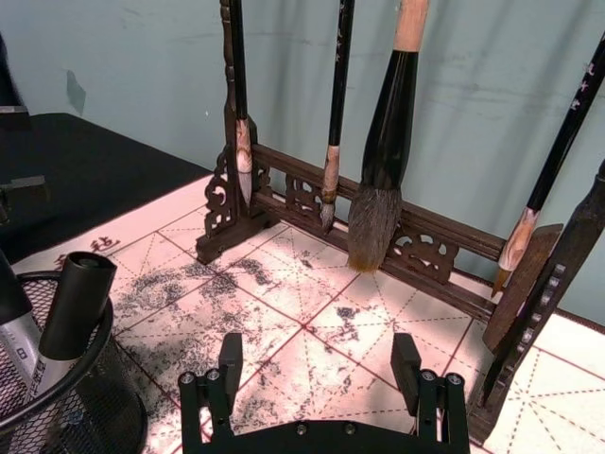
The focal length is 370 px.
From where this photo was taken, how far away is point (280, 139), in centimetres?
41.5
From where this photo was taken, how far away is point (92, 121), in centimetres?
63.4
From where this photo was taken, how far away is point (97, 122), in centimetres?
62.5
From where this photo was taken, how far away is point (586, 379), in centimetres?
25.1
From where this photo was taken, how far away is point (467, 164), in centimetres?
31.1
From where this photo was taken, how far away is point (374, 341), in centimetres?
27.4
